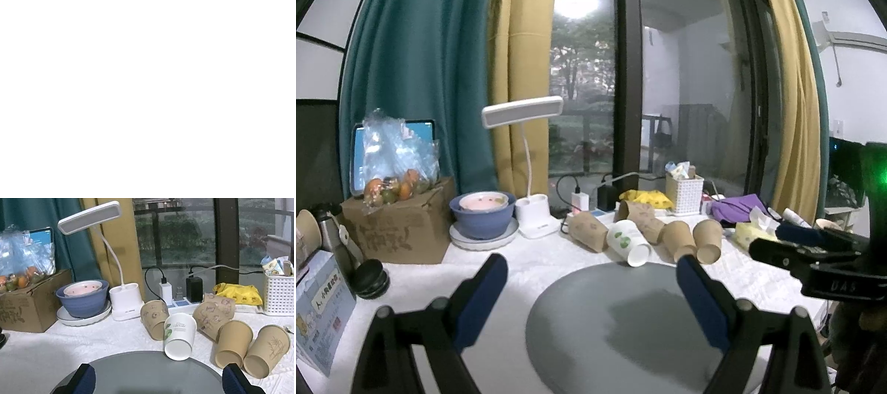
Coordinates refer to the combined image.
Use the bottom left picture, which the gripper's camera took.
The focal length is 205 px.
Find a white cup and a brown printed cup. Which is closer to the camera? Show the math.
White cup: pixel (178, 336), depth ~ 37.3 cm
Brown printed cup: pixel (154, 319), depth ~ 45.6 cm
Depths: 37.3 < 45.6
Answer: white cup
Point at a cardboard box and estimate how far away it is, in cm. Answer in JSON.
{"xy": [26, 303], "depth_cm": 47.6}
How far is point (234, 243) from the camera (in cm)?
59.0
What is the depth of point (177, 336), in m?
0.373
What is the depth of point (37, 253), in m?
0.556
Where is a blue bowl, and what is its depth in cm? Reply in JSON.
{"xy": [84, 298], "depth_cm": 52.6}
